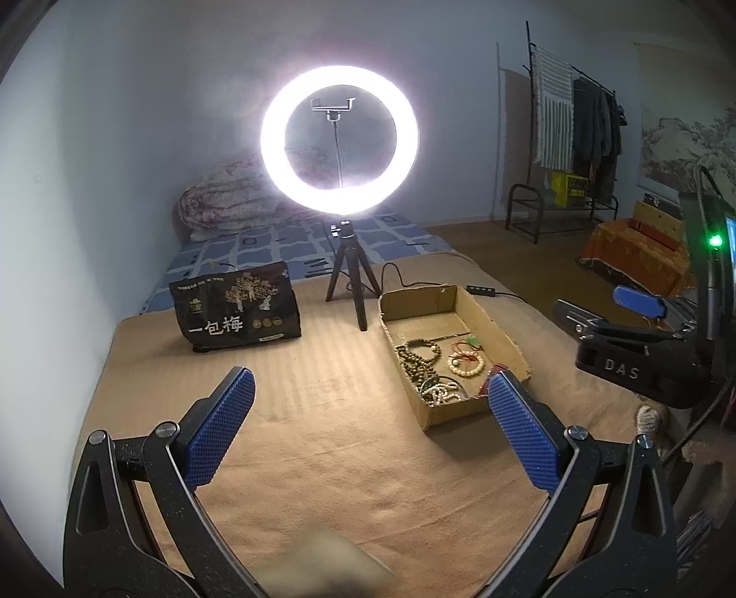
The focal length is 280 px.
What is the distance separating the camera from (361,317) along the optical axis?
21.35 inches

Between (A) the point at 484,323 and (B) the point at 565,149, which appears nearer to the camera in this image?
(A) the point at 484,323

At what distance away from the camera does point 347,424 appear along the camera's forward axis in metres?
0.353

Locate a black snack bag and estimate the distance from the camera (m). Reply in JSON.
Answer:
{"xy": [237, 313], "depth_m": 0.475}

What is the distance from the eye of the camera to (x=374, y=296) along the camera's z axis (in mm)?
636

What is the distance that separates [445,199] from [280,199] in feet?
4.174

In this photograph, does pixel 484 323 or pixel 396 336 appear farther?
pixel 396 336

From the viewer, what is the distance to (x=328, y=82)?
35.7 cm

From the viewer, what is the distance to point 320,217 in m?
1.242

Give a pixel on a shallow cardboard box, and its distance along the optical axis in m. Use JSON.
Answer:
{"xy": [498, 330], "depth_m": 0.422}

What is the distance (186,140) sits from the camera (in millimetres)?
1136

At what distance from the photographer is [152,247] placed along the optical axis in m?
0.780

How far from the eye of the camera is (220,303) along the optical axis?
0.461 m

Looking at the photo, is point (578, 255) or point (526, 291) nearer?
point (526, 291)

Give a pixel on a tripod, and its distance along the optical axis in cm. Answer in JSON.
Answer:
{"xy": [349, 251], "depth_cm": 52.2}

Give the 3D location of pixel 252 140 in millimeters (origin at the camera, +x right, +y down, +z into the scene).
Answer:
(-650, -834, 1324)

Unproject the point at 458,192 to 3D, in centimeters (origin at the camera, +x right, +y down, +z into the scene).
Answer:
(66.8, -73.3, 196.4)

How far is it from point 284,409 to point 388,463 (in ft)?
0.555

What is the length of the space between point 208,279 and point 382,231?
0.725 meters

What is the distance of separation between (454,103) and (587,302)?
5.027 ft
